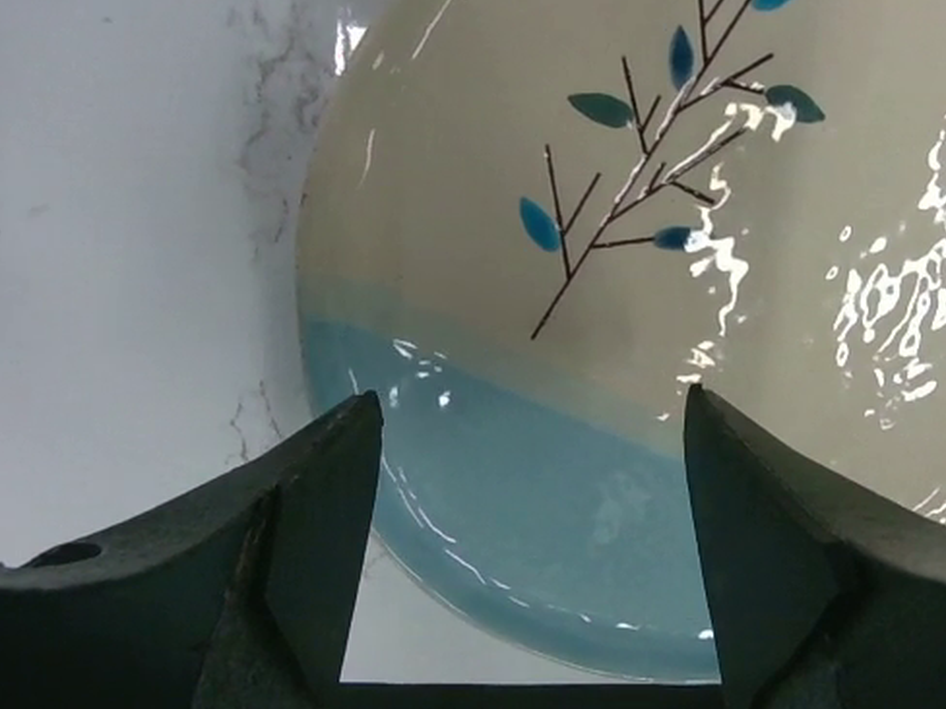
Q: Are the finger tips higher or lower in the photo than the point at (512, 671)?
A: higher
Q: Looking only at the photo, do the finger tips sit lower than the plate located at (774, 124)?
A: yes
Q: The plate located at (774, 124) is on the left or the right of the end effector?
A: right
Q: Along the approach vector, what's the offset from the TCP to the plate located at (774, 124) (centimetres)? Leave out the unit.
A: 5.6
